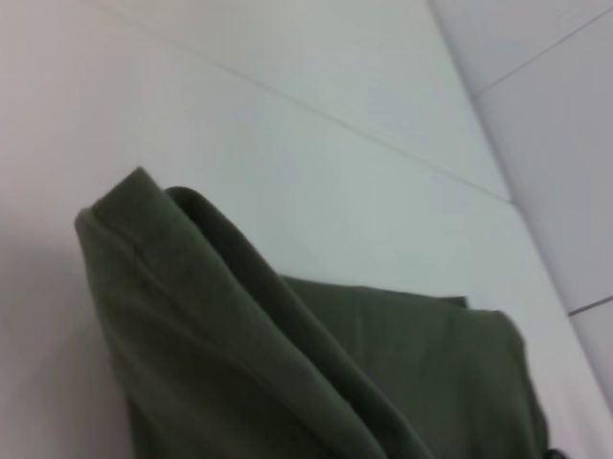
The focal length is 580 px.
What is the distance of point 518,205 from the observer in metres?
0.90

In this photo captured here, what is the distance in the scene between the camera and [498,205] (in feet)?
2.69

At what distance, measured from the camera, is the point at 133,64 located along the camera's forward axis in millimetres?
351

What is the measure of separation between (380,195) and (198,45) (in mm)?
212

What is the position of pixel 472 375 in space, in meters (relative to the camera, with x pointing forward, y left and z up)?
(0.479, -0.141, -0.116)

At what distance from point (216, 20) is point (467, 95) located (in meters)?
0.63

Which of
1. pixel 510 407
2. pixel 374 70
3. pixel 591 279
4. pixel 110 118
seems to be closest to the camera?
pixel 110 118

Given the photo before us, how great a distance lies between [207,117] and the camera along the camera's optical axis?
38.4 centimetres

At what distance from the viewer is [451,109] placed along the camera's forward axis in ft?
2.81

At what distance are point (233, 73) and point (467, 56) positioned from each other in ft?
2.19

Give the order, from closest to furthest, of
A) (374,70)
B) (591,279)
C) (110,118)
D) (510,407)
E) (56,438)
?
(56,438) < (110,118) < (510,407) < (374,70) < (591,279)

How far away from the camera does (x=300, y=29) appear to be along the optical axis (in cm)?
56.7

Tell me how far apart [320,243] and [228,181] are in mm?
87

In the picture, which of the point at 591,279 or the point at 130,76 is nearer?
the point at 130,76

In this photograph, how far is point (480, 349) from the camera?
0.51 m

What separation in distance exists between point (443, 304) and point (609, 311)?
0.42m

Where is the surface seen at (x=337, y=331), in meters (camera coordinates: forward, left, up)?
(0.380, -0.025, -0.064)

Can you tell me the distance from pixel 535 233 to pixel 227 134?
63.8 centimetres

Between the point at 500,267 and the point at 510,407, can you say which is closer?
the point at 510,407

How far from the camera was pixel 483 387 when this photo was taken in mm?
481

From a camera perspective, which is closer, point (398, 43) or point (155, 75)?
point (155, 75)

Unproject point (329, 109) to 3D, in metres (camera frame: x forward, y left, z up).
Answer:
(0.533, -0.027, 0.113)

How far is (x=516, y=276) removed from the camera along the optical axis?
0.73m
